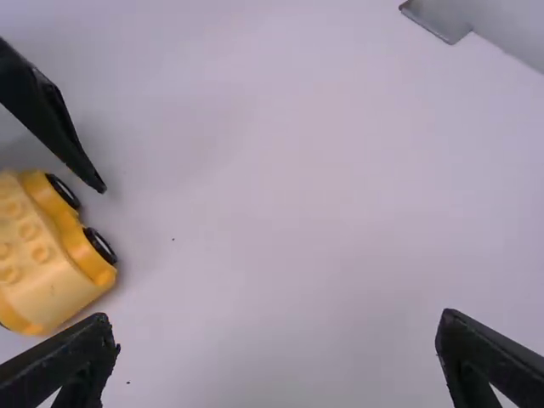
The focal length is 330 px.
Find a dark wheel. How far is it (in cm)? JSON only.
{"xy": [66, 195], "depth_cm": 21.2}
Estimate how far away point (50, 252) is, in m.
0.169
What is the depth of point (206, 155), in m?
0.241
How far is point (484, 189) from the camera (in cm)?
23.5
